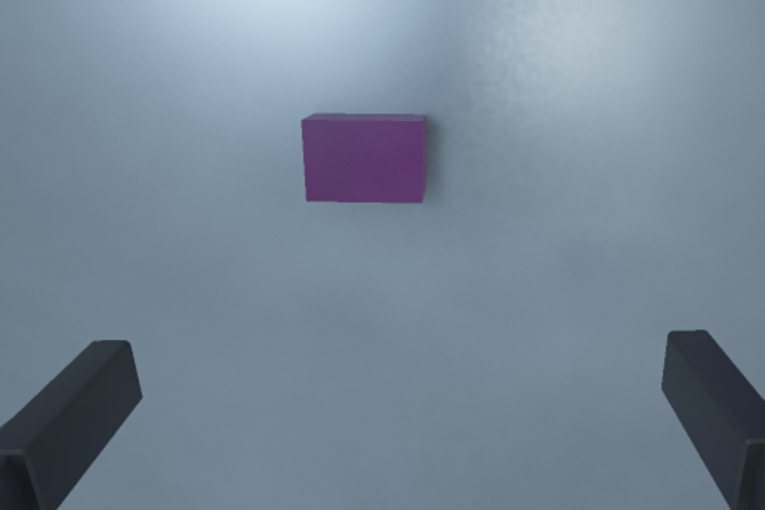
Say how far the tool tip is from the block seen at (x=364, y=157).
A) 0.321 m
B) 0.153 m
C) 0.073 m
C
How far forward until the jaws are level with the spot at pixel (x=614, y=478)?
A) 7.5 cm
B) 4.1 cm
A
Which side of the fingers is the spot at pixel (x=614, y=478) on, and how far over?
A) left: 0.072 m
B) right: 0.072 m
B
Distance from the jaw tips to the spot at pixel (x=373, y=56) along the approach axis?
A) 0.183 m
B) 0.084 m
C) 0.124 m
B
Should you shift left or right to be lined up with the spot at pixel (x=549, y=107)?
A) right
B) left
A
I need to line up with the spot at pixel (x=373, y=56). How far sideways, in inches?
left: 0.5 in
